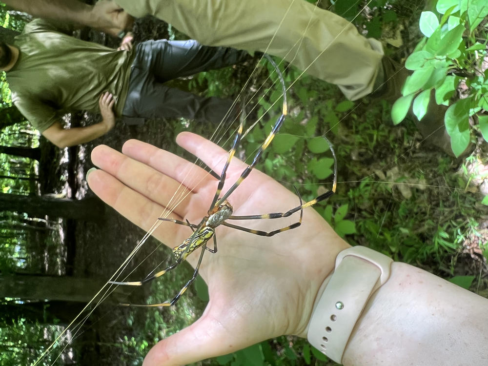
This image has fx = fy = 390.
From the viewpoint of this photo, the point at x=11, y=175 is 0.16 m away.
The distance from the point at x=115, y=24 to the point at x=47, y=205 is 0.08 m.
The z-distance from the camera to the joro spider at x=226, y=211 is 0.18 m.
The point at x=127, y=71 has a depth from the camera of 0.16 m.
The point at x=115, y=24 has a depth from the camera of 0.15 m.
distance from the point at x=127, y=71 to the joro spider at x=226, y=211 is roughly 0.07 m
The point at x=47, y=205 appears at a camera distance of 0.16 m.
